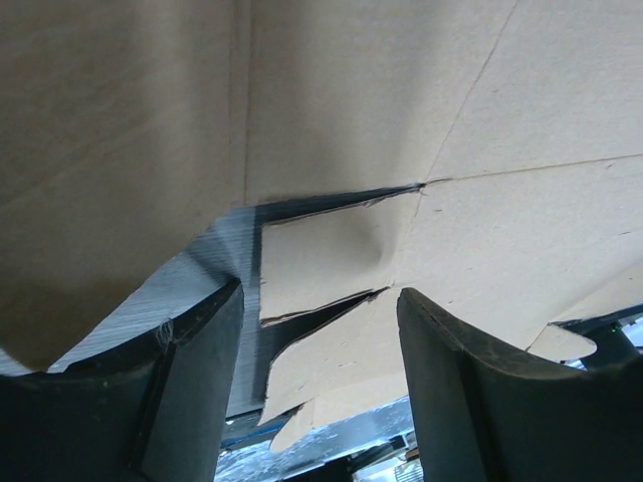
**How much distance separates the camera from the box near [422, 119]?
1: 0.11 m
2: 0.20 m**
1

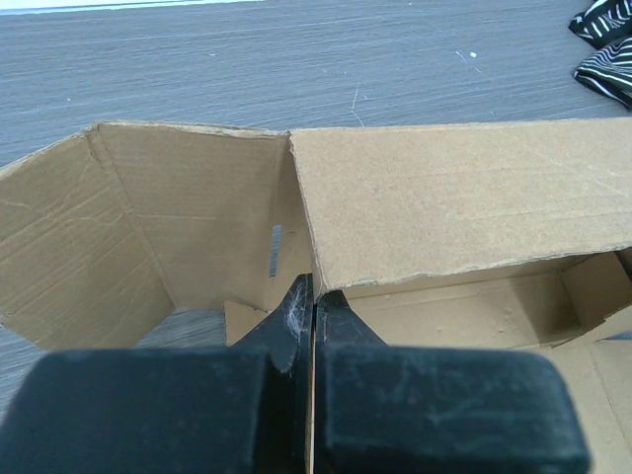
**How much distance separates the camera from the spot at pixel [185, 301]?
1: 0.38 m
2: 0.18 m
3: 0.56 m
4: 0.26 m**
4

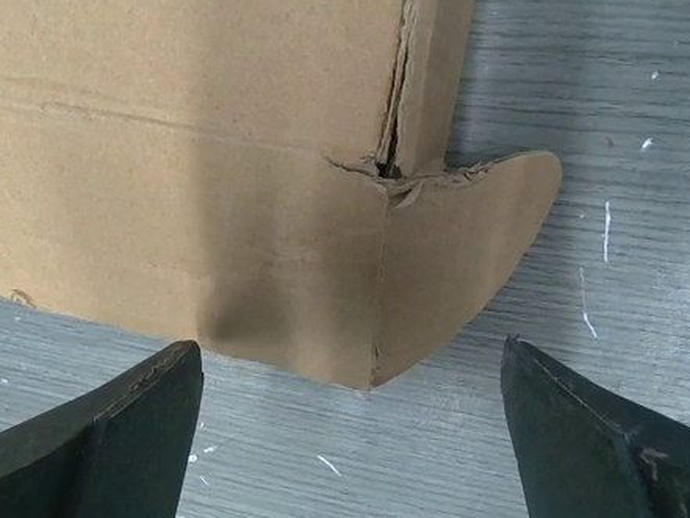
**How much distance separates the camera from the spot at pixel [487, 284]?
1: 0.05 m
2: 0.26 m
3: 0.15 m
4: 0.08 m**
3

